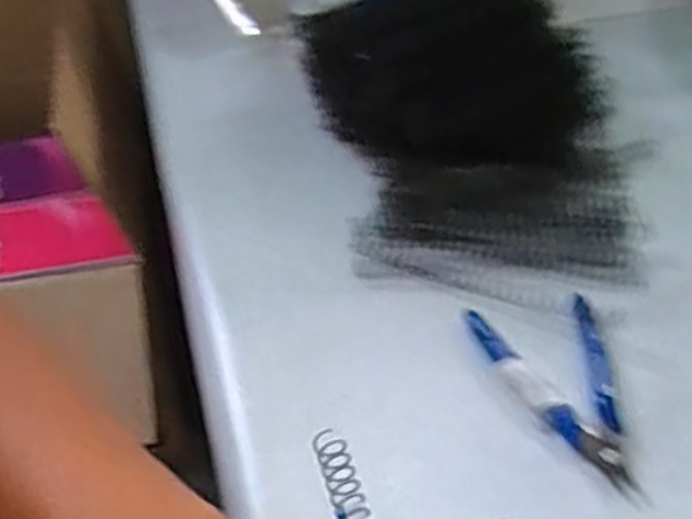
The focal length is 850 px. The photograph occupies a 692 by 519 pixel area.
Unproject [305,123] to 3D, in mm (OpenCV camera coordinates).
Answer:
(-28, -96, 602)

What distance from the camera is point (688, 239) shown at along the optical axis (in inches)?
20.37

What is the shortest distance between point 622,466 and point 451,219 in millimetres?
186

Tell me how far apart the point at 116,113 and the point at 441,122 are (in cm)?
33.2

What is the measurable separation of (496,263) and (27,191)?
1.460 feet

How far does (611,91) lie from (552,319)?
0.641 feet

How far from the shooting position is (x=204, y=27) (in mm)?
688

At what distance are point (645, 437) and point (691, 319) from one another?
91 millimetres

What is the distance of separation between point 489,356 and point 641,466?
3.73 inches

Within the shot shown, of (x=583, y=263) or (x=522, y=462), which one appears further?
(x=583, y=263)

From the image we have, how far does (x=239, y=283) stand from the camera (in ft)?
1.69

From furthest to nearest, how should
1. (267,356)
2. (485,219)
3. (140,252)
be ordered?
(140,252)
(485,219)
(267,356)

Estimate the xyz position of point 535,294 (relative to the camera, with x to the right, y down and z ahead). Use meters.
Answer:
(0.110, 0.020, 0.487)

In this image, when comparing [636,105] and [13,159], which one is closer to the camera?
[636,105]

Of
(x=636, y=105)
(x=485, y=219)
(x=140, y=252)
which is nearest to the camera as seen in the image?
(x=485, y=219)

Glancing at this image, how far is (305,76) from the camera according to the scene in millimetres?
618

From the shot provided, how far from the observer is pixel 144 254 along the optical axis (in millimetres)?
686

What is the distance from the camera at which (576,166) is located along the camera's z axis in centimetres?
54.7

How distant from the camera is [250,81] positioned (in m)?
0.64

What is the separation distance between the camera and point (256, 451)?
1.433 ft

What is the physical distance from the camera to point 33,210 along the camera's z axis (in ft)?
2.42

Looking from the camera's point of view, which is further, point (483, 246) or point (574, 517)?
point (483, 246)

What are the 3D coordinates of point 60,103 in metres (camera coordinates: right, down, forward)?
(-0.249, -0.137, 0.755)
